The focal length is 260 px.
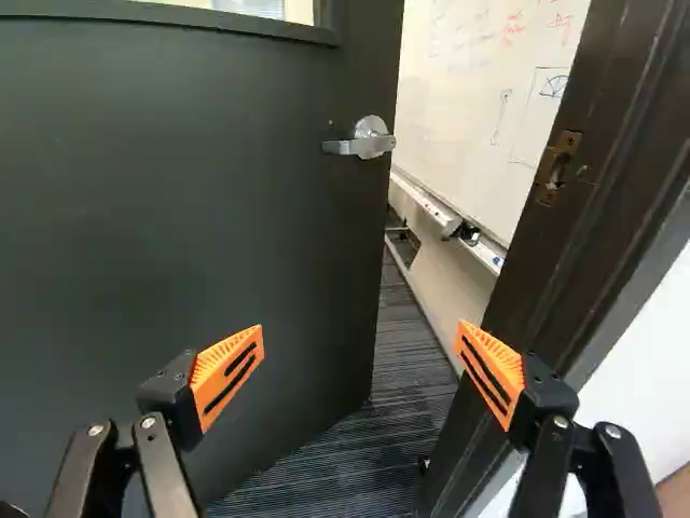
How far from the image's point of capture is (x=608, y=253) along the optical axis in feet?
0.72

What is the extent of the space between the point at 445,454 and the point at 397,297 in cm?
117.7

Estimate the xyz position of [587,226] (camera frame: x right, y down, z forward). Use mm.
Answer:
(213, -42, 232)

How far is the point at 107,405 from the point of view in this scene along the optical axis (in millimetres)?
460

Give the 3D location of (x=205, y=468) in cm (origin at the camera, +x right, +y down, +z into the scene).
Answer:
(-40.7, 53.9, 69.2)

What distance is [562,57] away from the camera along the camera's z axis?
55.9cm

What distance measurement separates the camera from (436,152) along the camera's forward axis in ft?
3.86

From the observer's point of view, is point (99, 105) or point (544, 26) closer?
point (99, 105)

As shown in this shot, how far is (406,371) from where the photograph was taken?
1.24 m

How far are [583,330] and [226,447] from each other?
0.86 m

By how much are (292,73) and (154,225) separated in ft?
1.06

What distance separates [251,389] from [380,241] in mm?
513

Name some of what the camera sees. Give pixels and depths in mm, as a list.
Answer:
- silver lever handle (370, 140): 474 mm
- striped dark carpet (356, 464): 911 mm
- black door (215, 237): 454 mm
- metal plate (559, 167): 252 mm
- whiteboard (506, 87): 735 mm
- tray (447, 222): 948 mm

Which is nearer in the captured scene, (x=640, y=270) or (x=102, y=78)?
(x=640, y=270)

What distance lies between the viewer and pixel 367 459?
927 millimetres

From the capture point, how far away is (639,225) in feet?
0.64

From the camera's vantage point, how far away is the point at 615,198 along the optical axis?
0.21m

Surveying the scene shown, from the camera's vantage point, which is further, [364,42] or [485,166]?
[485,166]
